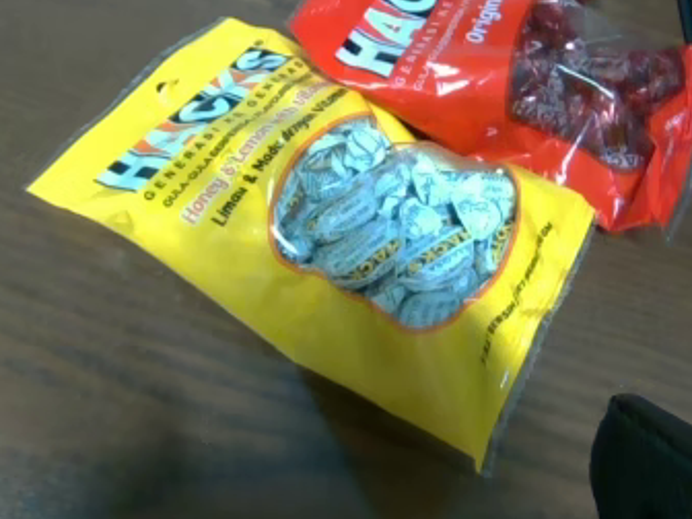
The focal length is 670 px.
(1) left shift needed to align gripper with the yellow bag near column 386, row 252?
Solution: No
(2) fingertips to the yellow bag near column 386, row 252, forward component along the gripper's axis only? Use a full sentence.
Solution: The approach depth from the fingertips to the yellow bag near column 386, row 252 is about 9.1 cm.
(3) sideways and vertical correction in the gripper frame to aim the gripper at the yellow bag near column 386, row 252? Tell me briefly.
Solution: It's 3.0 cm to the right and 2.6 cm down.
